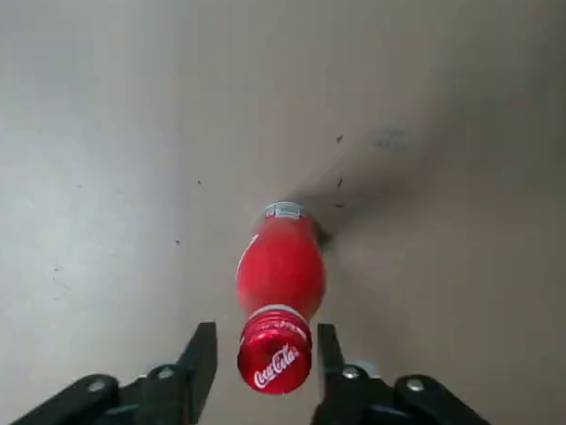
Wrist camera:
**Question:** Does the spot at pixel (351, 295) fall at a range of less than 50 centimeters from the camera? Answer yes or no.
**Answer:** Yes

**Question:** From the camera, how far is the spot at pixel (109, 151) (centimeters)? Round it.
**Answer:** Approx. 30 centimeters

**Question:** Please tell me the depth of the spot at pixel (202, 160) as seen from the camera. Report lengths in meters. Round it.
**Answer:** Approx. 0.30 meters

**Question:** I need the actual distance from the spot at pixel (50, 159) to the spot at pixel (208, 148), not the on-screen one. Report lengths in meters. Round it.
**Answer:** Approx. 0.13 meters

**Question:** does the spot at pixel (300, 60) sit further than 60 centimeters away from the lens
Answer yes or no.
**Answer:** No

